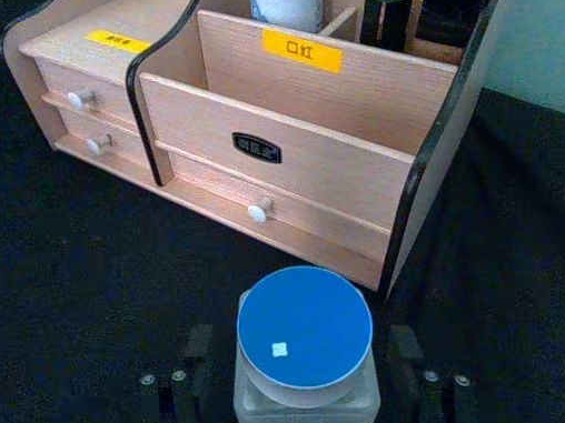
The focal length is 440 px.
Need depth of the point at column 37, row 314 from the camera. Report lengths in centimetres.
24.4 centimetres
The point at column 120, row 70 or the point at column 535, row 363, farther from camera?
the point at column 120, row 70
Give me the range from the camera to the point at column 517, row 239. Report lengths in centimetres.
26.5 centimetres
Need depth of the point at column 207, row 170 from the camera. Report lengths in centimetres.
27.5 centimetres
